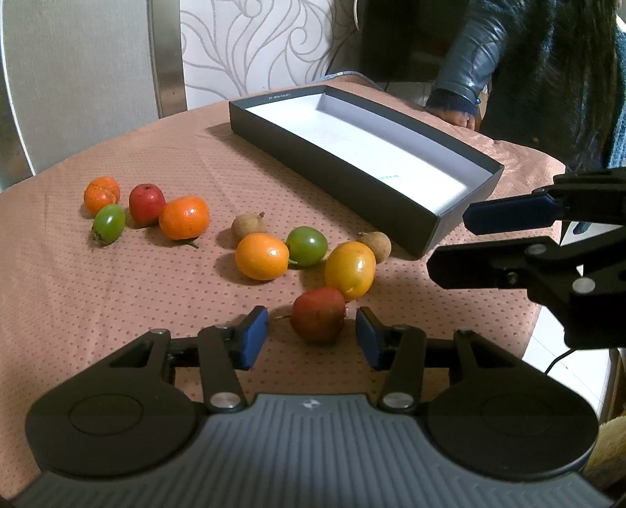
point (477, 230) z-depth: 15.1 cm
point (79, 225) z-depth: 21.7 cm
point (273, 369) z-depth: 14.7 cm
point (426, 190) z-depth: 28.7 cm
